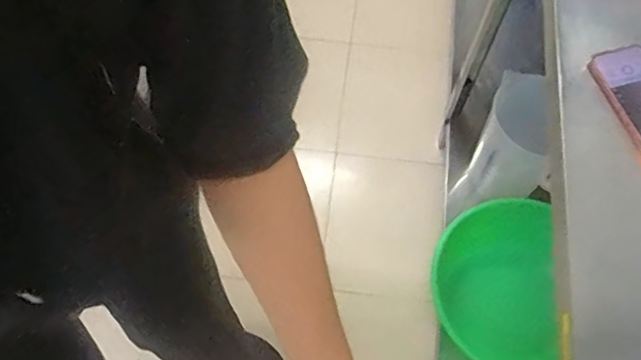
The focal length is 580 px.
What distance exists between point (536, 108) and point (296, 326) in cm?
74.7

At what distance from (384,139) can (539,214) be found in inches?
21.05

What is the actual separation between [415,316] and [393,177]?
399 mm

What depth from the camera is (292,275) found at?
0.44m

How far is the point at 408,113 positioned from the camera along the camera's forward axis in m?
1.59

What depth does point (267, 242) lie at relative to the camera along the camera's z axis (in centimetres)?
43.2

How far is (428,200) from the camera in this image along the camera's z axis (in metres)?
1.44

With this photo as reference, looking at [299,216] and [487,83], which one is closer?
[299,216]

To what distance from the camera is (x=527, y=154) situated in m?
1.27

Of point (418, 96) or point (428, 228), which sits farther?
point (418, 96)

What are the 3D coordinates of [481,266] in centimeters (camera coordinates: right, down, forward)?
(35.3, 19.0, 125.0)

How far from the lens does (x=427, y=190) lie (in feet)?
4.75

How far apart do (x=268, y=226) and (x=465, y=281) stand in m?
0.93

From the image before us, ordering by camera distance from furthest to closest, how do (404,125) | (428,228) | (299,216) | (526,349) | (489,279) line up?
(404,125) → (428,228) → (489,279) → (526,349) → (299,216)

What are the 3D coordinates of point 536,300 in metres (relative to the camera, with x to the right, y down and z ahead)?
(0.430, 0.240, 1.132)

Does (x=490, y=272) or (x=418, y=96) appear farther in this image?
(x=418, y=96)

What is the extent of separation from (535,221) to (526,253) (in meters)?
0.07

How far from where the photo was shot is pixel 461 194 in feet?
4.51

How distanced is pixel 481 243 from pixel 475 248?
0.02m

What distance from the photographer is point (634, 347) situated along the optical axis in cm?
108.0

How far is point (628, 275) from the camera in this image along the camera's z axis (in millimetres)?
1096

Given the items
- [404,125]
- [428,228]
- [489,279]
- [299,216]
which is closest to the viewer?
[299,216]

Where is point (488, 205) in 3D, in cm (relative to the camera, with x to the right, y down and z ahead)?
(38.3, 5.7, 129.8)
